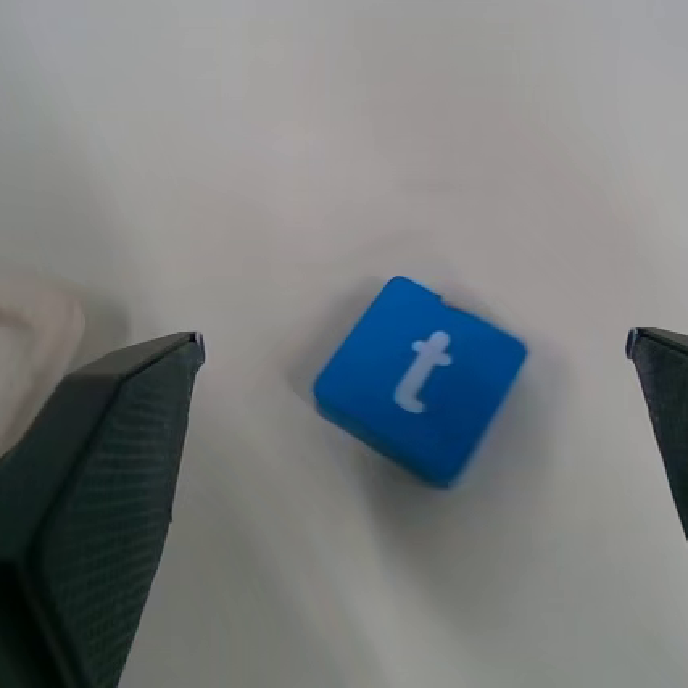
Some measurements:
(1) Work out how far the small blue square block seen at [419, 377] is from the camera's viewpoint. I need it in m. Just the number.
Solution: 0.124
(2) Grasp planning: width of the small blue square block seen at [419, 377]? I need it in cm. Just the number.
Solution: 3.2
